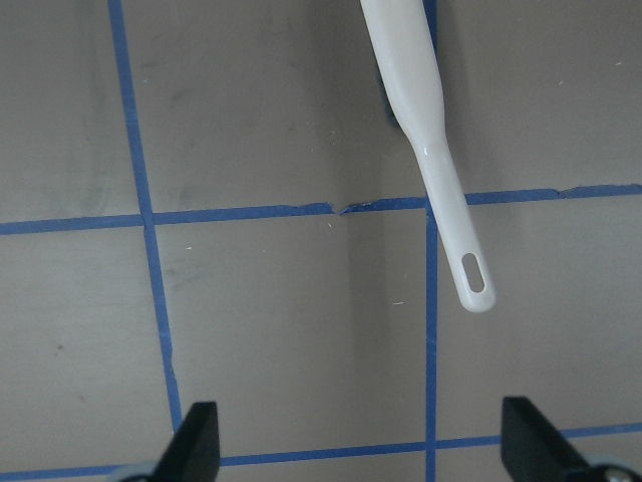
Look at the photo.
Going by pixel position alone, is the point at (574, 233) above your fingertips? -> Yes
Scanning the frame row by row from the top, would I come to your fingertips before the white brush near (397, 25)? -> No
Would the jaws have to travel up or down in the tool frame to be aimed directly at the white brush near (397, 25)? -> Up
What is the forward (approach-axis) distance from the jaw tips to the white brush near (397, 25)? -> 165 mm
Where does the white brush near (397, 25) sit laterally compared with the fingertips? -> Right by 37 mm
